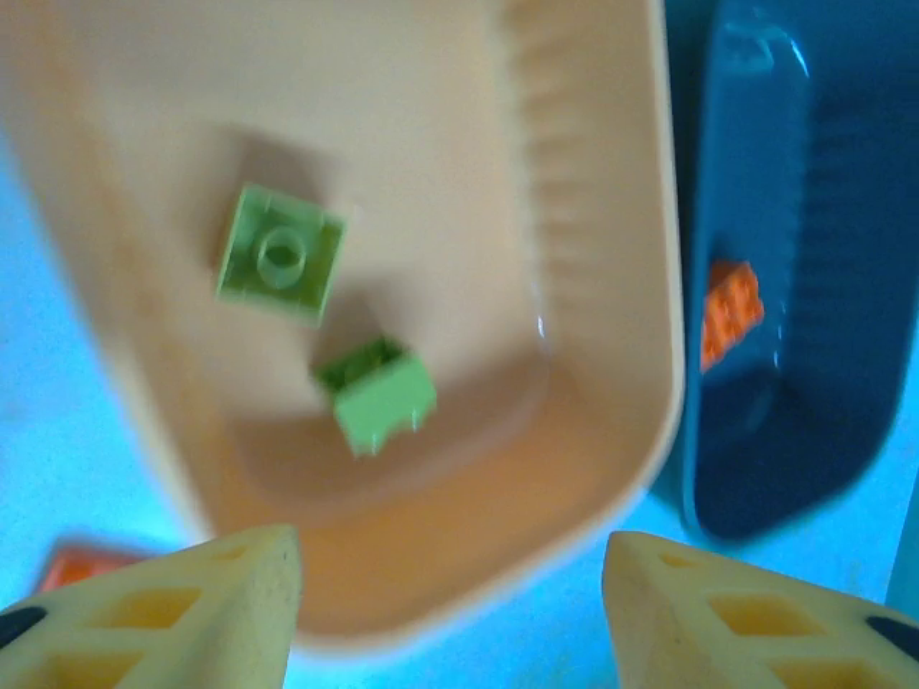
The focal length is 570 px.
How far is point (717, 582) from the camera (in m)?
0.072
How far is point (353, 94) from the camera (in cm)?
17.9
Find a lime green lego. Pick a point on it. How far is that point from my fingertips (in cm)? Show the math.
Where the fingertips would meet: pixel (454, 555), depth ≈ 9.4 cm
Lime green lego: pixel (285, 240), depth ≈ 16.5 cm
Forward = object depth - fingertip depth = 16.5 - 9.4 = 7.1 cm
Right of the fingertips ≈ -4.9 cm
Down from the fingertips ≈ -6.6 cm
Straight-line distance = sqrt(forward^2 + right^2 + down^2) = sqrt(7.1^2 + (-4.9)^2 + (-6.6)^2) = 10.9 cm
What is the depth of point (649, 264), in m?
0.185
